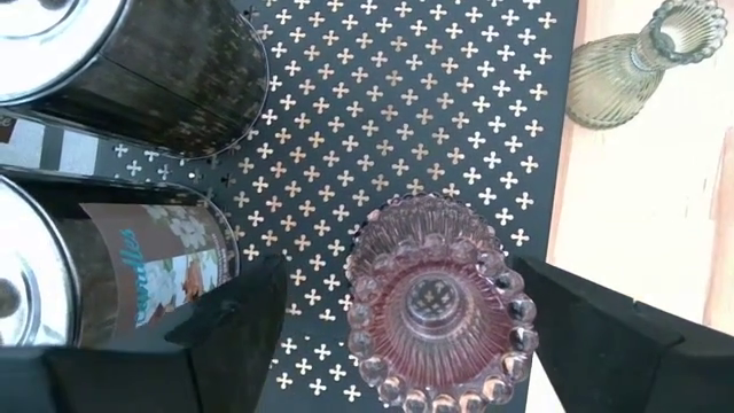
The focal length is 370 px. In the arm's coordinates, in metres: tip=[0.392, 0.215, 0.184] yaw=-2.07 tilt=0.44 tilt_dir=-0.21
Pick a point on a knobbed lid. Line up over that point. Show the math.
Knobbed lid: at (54, 30)
Spot straight below the gripper: (404, 274)
Error right in the image ≈ -0.086 m
Error up in the image ≈ 0.064 m
Image right, in the arm's axes = (cos(yaw), sin(yaw)) = (cos(-2.07), sin(-2.07)) = (-0.479, -0.878)
Image up, in the arm's axes = (-sin(yaw), cos(yaw)) = (0.878, -0.479)
Move = error right * image right + error up * image up = -0.086 * (-0.479, -0.878) + 0.064 * (0.878, -0.479) = (0.097, 0.045) m
Target = tip + move = (0.392, 0.215) + (0.097, 0.045) = (0.489, 0.260) m
Distance to move = sqrt(0.097^2 + 0.045^2) = 0.107 m
Already lined up (within 0.02 m)? 0.107 >= 0.02, so no
